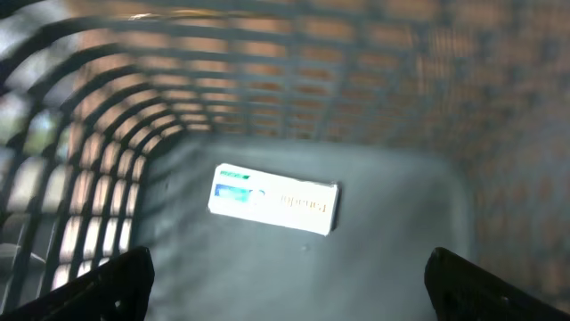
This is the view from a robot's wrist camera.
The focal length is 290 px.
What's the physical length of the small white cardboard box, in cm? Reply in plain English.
That's around 13.0 centimeters.
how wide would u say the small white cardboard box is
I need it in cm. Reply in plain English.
4.9 centimeters
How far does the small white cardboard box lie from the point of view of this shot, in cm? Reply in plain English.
The small white cardboard box sits about 29.7 centimeters away.
